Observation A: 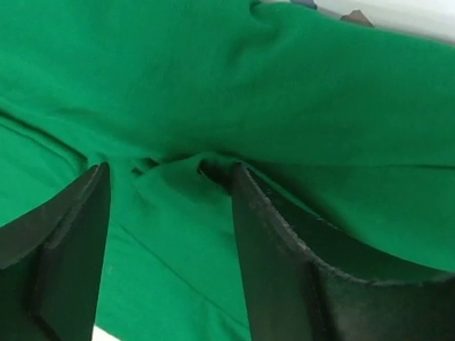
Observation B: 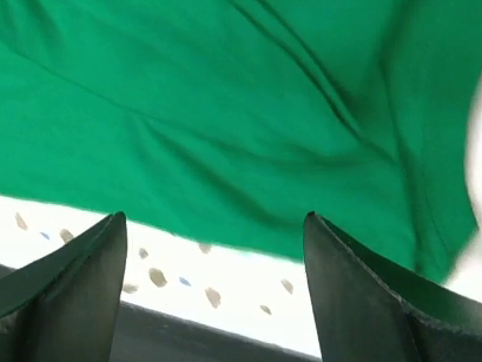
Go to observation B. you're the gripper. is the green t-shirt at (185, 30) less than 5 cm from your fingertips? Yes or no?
no
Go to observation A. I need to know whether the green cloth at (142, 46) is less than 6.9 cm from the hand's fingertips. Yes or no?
yes
